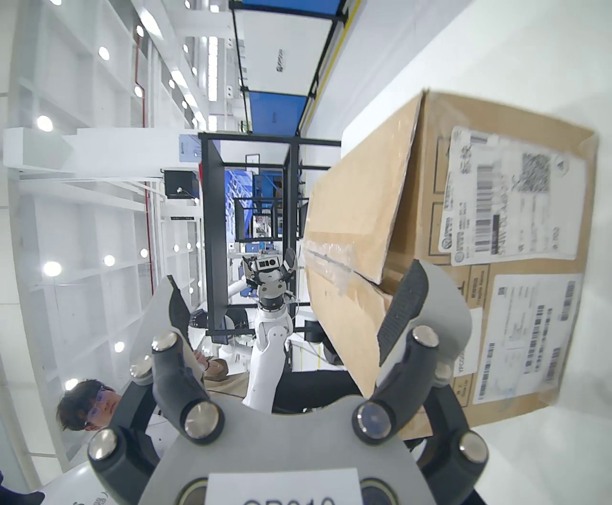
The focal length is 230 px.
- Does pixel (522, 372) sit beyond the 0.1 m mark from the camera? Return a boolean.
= true
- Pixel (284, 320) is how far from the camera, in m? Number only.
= 0.598
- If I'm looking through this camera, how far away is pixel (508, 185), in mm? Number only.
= 145
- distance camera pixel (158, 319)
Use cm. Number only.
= 8.8
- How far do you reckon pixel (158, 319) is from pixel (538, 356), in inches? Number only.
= 10.0
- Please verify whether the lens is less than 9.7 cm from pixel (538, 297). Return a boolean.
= false
